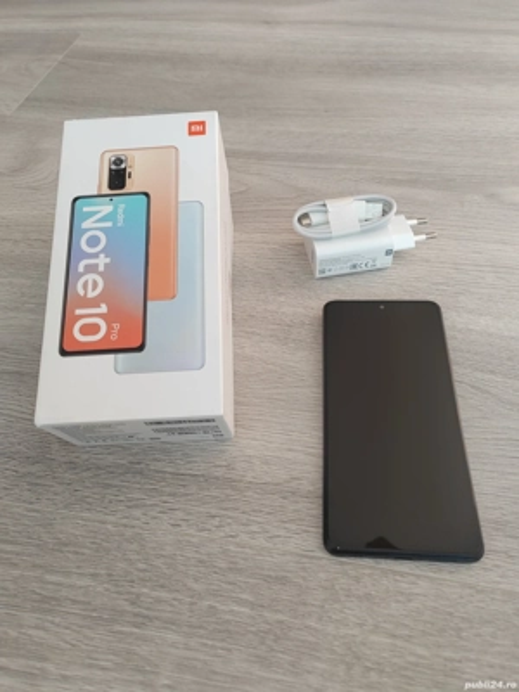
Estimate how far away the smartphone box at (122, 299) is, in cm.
31.0
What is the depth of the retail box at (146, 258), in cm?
31.0
